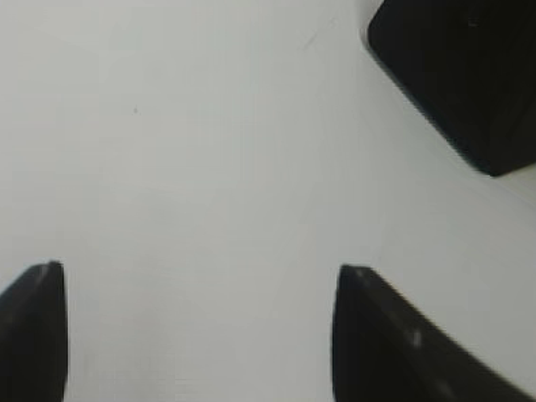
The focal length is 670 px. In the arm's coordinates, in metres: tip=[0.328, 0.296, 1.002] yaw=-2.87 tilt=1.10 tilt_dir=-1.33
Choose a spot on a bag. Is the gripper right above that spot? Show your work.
Bag: at (512, 23)
Where the gripper would land: below the picture
Offset right in the picture ~ 0.204 m
Offset up in the picture ~ 0.277 m
Picture right, in the arm's axes = (cos(yaw), sin(yaw)) = (cos(-2.87), sin(-2.87)) = (-0.963, -0.268)
Picture up, in the arm's axes = (-sin(yaw), cos(yaw)) = (0.268, -0.963)
Move = offset right * picture right + offset up * picture up = 0.204 * (-0.963, -0.268) + 0.277 * (0.268, -0.963) = (-0.122, -0.321) m
Target = tip + move = (0.328, 0.296) + (-0.122, -0.321) = (0.206, -0.025) m
Length of the move = sqrt((-0.122)**2 + (-0.321)**2) = 0.343 m
Lined up (within 0.02 m)? 0.343 >= 0.02, so no
